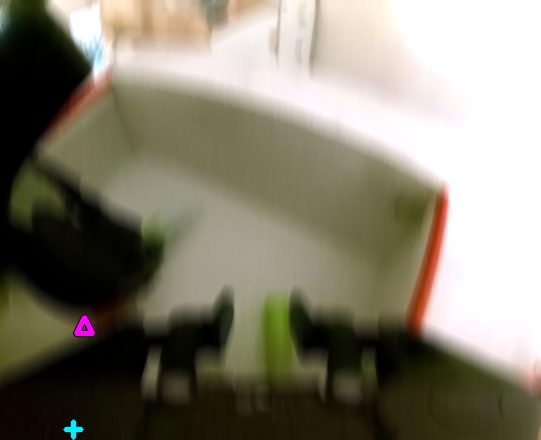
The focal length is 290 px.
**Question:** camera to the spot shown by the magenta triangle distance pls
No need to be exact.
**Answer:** Approx. 19 centimeters.

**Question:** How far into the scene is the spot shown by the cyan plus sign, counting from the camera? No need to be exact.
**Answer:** Approx. 3 centimeters.

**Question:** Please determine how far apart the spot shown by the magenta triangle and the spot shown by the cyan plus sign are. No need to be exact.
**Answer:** Approx. 20 centimeters.

